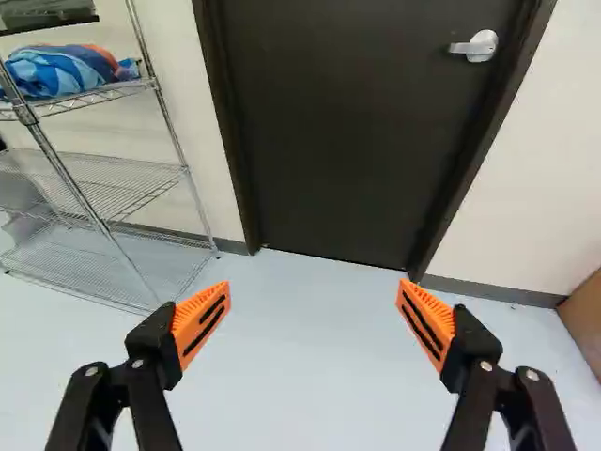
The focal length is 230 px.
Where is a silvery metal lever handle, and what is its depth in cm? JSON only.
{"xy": [479, 51], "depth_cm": 61.5}
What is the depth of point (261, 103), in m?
0.86
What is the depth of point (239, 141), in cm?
93.5
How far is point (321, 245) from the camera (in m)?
1.29
